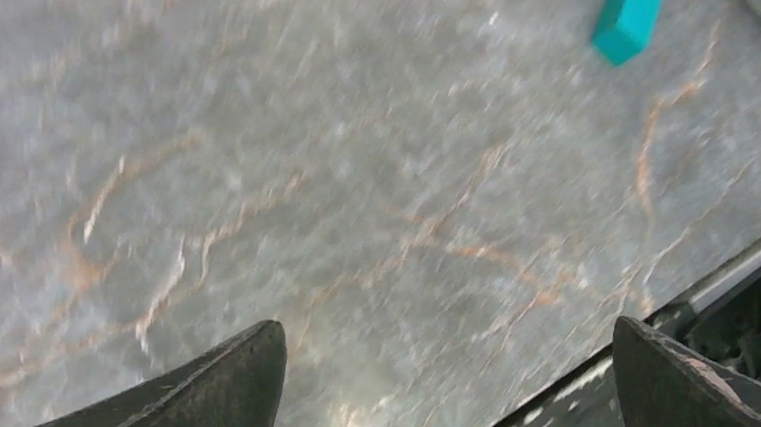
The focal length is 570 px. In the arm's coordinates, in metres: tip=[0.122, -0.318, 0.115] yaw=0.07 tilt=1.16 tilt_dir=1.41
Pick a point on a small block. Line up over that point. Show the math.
Small block: at (631, 5)
Where the gripper would land: (327, 356)
Error right in the image ~ 0.166 m
Error up in the image ~ 0.210 m
Image right, in the arm's axes = (cos(yaw), sin(yaw)) = (cos(0.07), sin(0.07)) = (0.998, 0.070)
Image up, in the arm's axes = (-sin(yaw), cos(yaw)) = (-0.070, 0.998)
Move = error right * image right + error up * image up = 0.166 * (0.998, 0.070) + 0.210 * (-0.070, 0.998) = (0.151, 0.221) m
Goal = tip + move = (0.122, -0.318) + (0.151, 0.221) = (0.273, -0.097) m
Length of the move = sqrt(0.151**2 + 0.221**2) = 0.268 m
Lined up before the move (within 0.02 m)? 0.268 >= 0.02, so no
